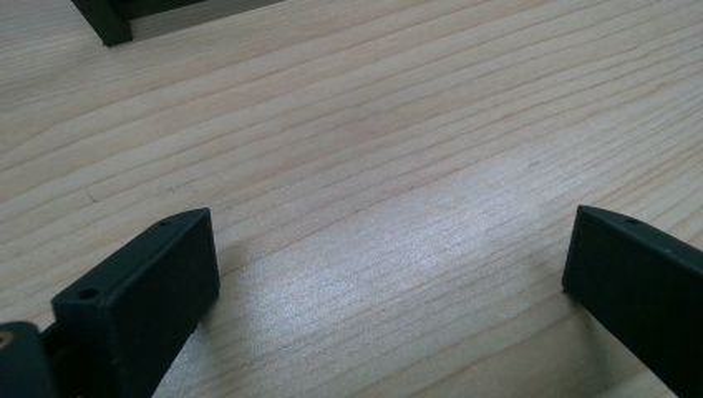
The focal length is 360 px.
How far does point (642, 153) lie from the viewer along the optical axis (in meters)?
0.117

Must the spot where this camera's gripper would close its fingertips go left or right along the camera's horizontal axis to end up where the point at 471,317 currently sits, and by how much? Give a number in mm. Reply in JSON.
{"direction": "right", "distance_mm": 22}

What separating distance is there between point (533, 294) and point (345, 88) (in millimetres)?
89

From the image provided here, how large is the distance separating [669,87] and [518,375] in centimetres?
11.8

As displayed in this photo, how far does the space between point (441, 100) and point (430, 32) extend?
1.34 inches

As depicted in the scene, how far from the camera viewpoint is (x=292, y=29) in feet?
0.468

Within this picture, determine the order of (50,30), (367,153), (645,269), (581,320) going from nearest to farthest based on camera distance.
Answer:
1. (645,269)
2. (581,320)
3. (367,153)
4. (50,30)

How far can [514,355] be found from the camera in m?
0.092

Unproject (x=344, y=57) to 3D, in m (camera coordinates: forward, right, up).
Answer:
(0.136, -0.003, 0.054)

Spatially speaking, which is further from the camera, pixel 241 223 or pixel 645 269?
pixel 241 223

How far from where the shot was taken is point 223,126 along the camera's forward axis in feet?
0.403

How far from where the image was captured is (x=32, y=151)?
4.69 inches

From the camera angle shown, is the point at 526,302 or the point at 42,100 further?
the point at 42,100

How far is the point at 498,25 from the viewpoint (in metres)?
0.143

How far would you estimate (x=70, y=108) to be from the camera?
0.127 m

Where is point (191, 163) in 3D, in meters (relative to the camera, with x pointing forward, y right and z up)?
(0.117, -0.052, 0.012)

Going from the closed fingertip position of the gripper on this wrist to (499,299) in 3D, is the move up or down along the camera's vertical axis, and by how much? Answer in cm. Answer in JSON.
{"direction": "down", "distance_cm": 2.0}

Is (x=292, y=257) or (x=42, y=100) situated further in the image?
(x=42, y=100)

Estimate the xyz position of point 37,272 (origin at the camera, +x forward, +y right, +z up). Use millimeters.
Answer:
(102, -90, -21)

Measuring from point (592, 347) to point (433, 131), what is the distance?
0.076 meters

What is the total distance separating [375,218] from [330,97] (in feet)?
0.159

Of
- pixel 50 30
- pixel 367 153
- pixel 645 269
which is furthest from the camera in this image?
pixel 50 30

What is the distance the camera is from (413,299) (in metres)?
0.098

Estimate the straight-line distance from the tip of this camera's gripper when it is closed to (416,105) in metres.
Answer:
0.044

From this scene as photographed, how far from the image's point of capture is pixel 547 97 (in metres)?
0.127

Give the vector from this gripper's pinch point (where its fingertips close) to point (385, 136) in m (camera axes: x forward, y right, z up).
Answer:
(0.007, 0.002, 0.028)

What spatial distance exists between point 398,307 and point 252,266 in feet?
0.139
